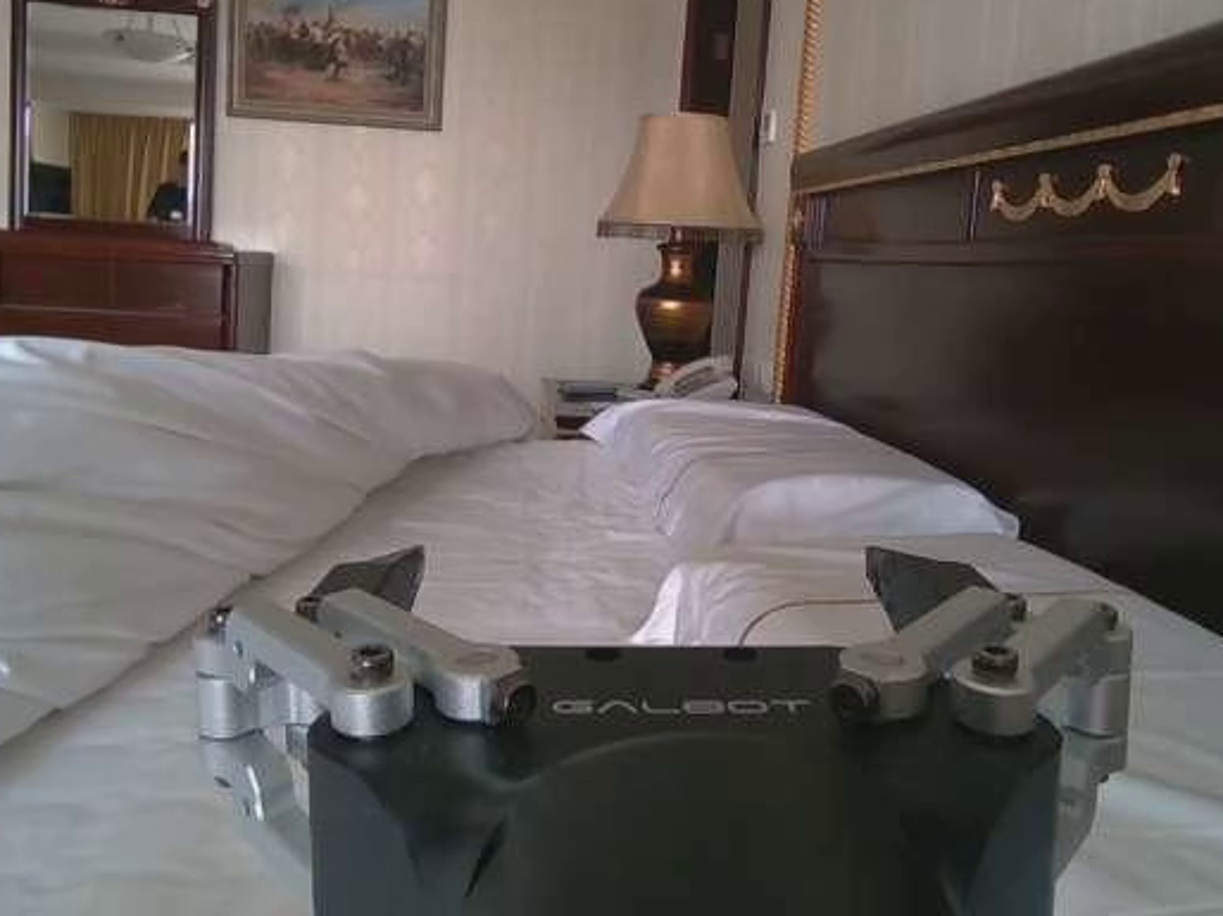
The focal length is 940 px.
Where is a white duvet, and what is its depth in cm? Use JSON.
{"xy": [60, 498], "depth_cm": 69.9}
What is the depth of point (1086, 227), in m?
1.049
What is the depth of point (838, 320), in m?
1.807
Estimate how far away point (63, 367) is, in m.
0.741
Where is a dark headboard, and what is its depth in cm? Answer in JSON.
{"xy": [1150, 379], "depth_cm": 94.8}
